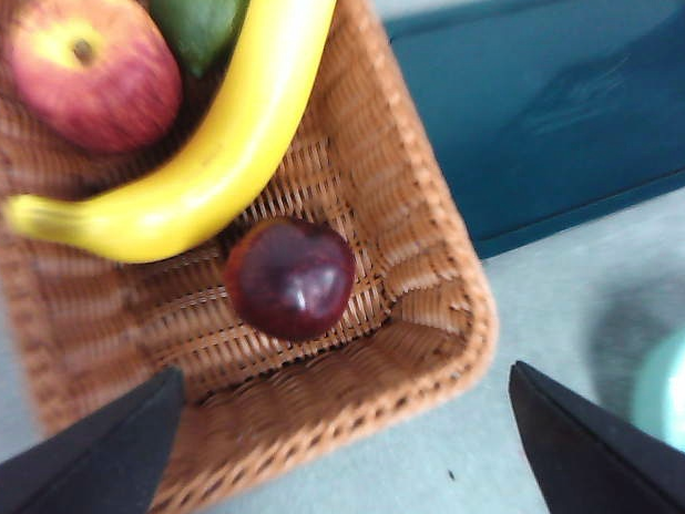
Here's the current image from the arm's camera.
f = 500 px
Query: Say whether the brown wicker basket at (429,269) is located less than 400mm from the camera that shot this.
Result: yes
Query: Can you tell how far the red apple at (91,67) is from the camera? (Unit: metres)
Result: about 0.212m
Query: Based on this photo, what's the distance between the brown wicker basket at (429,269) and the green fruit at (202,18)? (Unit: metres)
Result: about 0.164m
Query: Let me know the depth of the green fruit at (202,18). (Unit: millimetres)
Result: about 243mm
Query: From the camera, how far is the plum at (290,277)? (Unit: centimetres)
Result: about 21.3cm
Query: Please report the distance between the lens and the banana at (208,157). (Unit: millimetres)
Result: about 236mm
